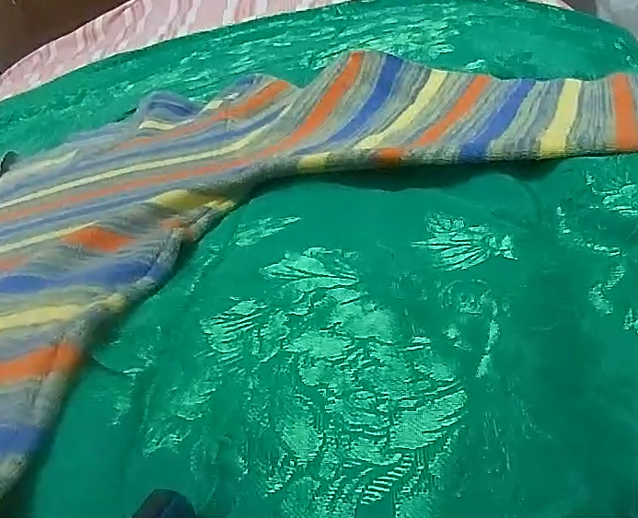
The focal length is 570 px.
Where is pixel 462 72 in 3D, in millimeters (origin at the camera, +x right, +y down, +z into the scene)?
(80, -111, 313)

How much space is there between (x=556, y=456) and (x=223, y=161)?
22.5cm

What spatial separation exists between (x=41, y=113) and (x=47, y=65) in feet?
3.51

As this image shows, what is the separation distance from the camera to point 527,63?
335mm

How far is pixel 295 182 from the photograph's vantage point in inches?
9.53

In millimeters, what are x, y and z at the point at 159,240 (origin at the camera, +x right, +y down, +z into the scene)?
(-60, -8, 207)

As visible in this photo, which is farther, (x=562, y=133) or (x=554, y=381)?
(x=562, y=133)

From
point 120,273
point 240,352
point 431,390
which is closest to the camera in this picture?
point 431,390

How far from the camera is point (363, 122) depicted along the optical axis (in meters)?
0.29

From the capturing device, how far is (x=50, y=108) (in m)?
0.70

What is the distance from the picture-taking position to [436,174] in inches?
8.86

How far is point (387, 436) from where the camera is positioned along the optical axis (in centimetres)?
11.5

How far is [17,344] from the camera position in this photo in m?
0.16

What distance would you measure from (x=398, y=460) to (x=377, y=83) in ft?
0.82

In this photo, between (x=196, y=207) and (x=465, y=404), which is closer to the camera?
(x=465, y=404)

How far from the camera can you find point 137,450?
4.86 inches

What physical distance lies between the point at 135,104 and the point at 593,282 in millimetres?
494

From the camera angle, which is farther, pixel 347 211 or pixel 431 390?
pixel 347 211

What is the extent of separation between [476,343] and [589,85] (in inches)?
7.81

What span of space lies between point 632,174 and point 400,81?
0.16 meters

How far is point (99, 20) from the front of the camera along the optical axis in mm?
1652

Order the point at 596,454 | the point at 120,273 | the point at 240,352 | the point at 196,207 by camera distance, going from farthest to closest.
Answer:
the point at 196,207 → the point at 120,273 → the point at 240,352 → the point at 596,454

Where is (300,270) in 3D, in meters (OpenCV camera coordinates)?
(-0.006, 0.003, 0.179)
